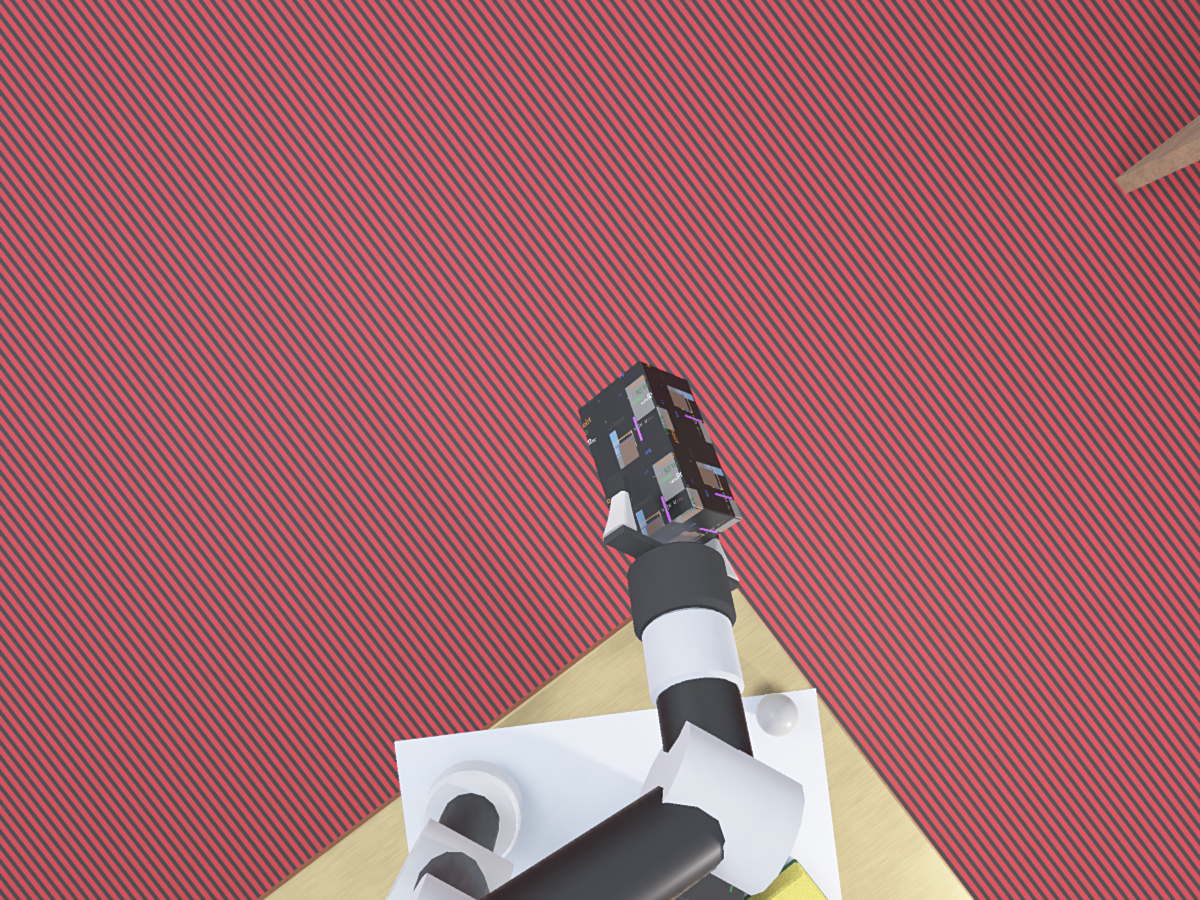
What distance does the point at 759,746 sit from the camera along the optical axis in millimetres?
890

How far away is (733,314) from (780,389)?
156mm

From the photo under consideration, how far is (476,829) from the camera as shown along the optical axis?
2.584ft

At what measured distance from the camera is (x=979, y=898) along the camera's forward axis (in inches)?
65.10

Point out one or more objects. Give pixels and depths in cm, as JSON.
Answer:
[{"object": "box", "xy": [659, 455], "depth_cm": 69.0}]

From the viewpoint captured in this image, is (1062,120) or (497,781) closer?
(497,781)

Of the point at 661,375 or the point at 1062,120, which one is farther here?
the point at 1062,120

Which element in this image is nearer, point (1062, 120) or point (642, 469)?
point (642, 469)

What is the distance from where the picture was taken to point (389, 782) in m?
1.65

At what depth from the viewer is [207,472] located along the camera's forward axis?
1639 millimetres

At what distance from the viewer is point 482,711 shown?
64.84 inches

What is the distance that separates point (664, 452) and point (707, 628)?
14.4 centimetres

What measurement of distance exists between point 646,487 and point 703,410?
0.96 meters

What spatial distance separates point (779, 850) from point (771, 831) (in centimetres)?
1.1

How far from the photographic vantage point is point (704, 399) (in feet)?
5.37

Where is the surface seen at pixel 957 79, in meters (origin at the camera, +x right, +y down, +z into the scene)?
(0.627, -0.650, 1.628)

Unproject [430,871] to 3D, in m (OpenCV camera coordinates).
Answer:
(-0.119, 0.296, 0.651)

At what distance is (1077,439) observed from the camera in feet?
5.38
